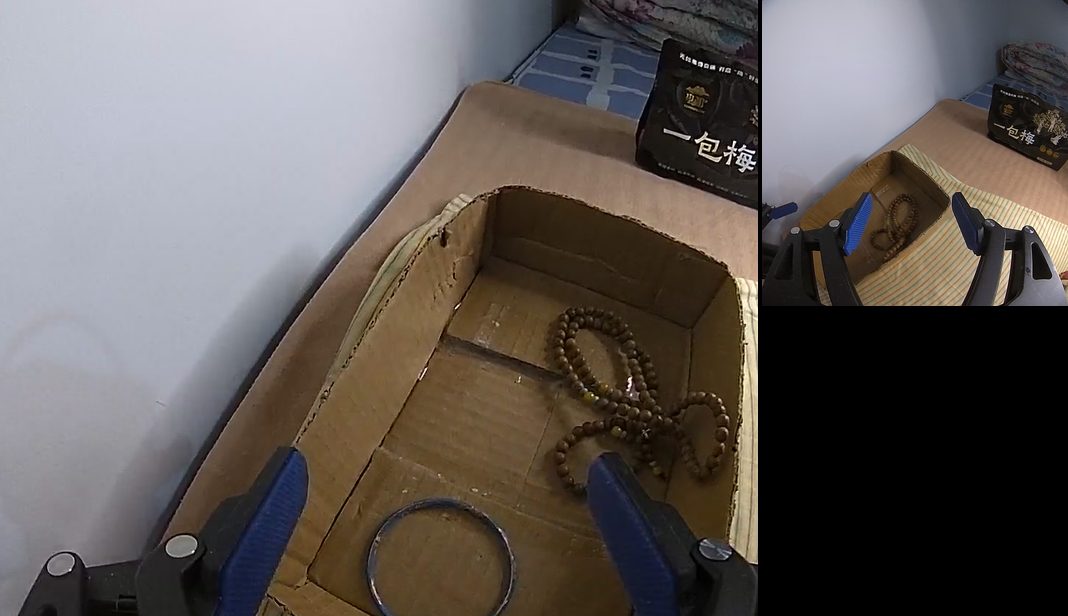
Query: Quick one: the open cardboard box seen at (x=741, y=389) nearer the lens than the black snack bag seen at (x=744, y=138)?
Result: yes
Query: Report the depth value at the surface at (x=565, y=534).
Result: approx. 0.185 meters
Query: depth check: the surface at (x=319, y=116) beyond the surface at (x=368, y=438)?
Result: yes
